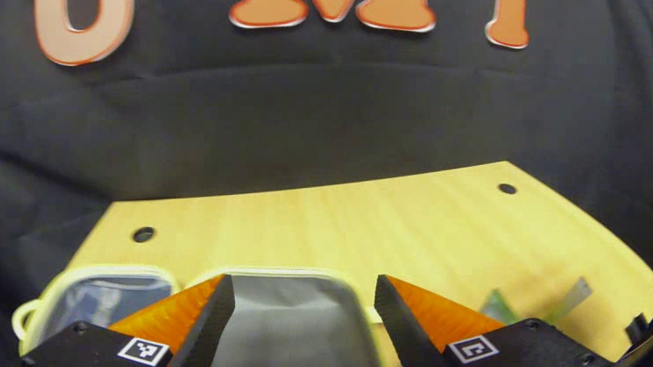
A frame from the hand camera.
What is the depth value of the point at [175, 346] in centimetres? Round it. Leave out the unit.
8
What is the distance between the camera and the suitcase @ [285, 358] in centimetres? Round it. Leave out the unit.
29
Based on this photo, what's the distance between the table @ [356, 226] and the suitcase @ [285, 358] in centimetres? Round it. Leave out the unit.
31
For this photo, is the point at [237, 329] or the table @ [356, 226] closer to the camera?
point at [237, 329]
